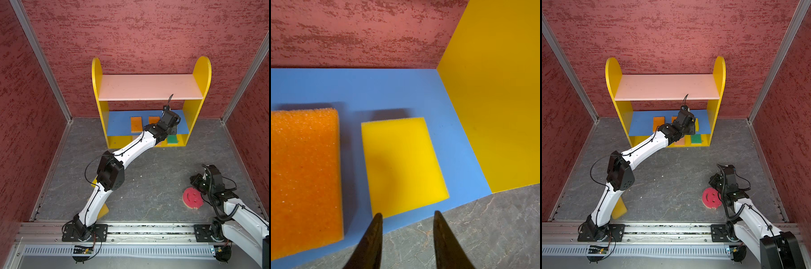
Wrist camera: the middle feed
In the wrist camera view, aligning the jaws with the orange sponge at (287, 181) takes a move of 9.6cm left and 0.0cm up.
